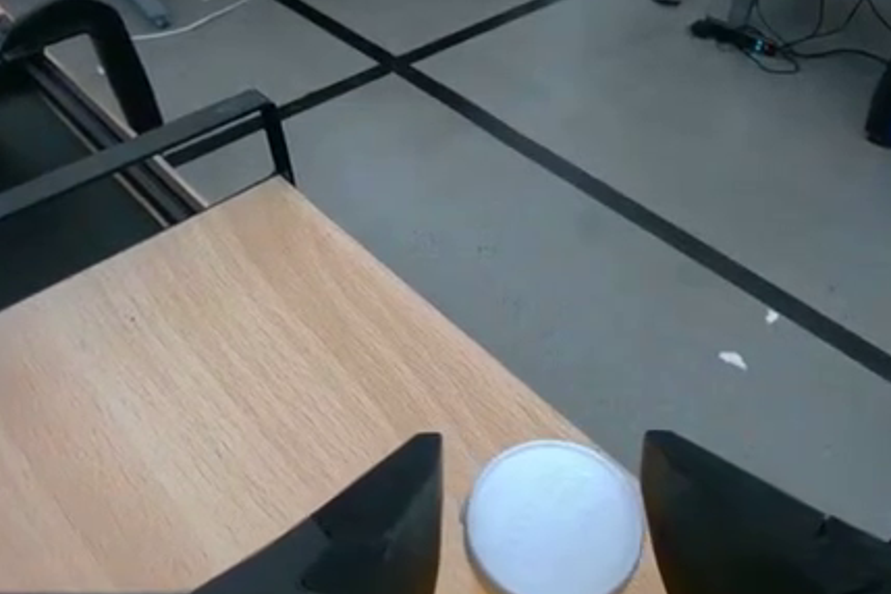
The planar move that aligns the end effector with the white cap is 0.000 metres right and 0.001 metres down.
